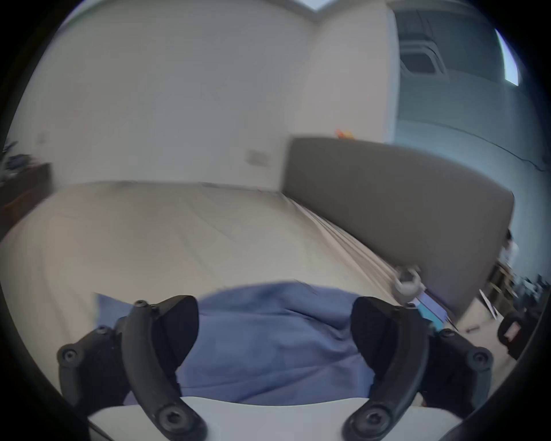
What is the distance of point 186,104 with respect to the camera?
83.4cm

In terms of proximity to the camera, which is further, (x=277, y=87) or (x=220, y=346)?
(x=277, y=87)

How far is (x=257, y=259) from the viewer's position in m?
0.484

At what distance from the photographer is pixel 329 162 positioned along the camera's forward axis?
2.902ft

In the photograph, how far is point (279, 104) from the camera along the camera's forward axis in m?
1.112

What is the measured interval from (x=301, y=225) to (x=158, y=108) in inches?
48.22

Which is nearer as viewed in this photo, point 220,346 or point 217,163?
point 220,346

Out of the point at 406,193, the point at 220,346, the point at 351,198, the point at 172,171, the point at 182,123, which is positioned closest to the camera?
the point at 220,346

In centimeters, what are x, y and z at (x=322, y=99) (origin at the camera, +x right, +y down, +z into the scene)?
(34.3, -90.4, 96.4)

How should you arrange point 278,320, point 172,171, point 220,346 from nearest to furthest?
point 220,346, point 278,320, point 172,171

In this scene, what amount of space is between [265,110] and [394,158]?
1.007 meters

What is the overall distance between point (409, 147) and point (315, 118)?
792 mm

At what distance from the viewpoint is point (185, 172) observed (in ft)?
3.447

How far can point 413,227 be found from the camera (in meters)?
0.486

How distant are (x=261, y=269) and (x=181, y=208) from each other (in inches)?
19.79

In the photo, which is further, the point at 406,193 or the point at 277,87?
the point at 277,87

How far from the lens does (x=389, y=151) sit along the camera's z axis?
55.8 centimetres

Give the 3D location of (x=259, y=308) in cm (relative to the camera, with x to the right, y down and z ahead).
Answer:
(-3.4, 17.7, 30.0)

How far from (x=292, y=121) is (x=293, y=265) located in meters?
1.231

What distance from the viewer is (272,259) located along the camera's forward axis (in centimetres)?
49.8

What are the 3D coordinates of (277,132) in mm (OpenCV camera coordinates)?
(14, -733, 1223)

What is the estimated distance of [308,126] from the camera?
1.125 metres

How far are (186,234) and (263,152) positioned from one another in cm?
98.4
